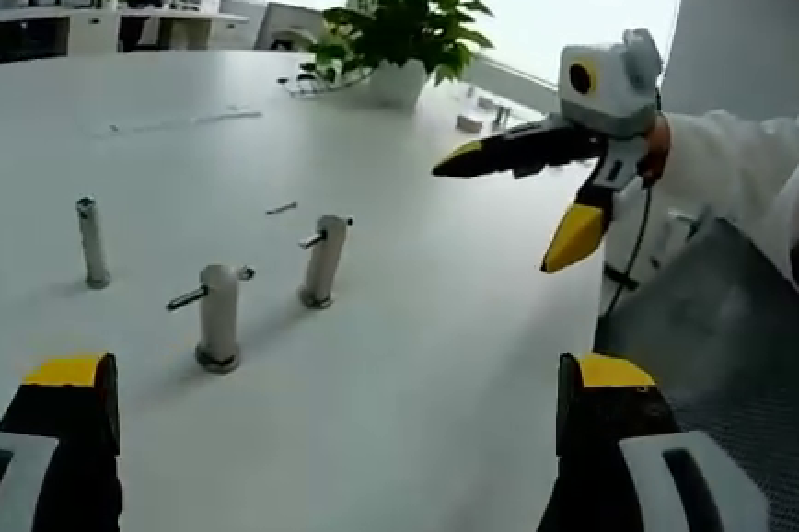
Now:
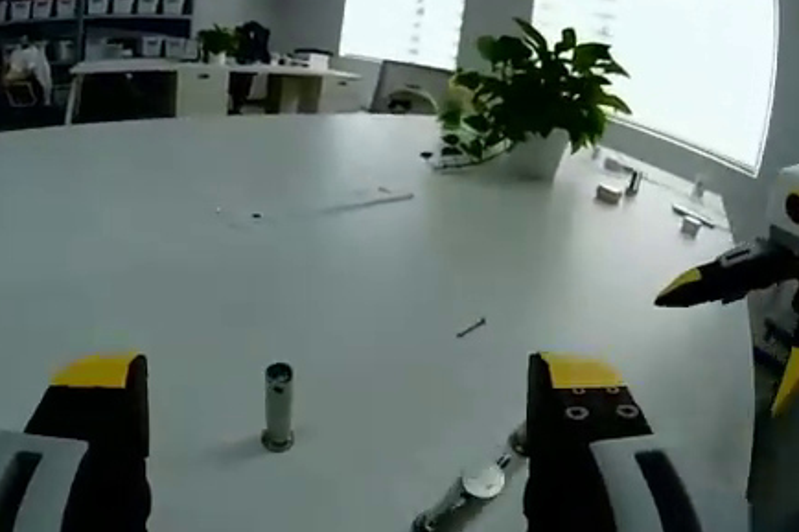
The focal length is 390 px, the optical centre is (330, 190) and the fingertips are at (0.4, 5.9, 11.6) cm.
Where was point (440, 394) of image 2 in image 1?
[242, 254]
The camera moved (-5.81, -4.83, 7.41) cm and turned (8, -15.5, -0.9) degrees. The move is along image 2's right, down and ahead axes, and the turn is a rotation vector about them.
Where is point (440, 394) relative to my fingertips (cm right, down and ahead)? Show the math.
Match in image 1: (242, 254)
Lens distortion: too large to triangulate
Estimated depth ≈ 23.6 cm
Right of the camera ≈ 7.6 cm
Down from the camera ≈ 14.1 cm
Offset = (right, down, depth) - fingertips = (7.6, 14.1, 23.6) - (0.4, 5.9, 11.6) = (7.2, 8.2, 12.0) cm
Would the fingertips close on that exact spot? no
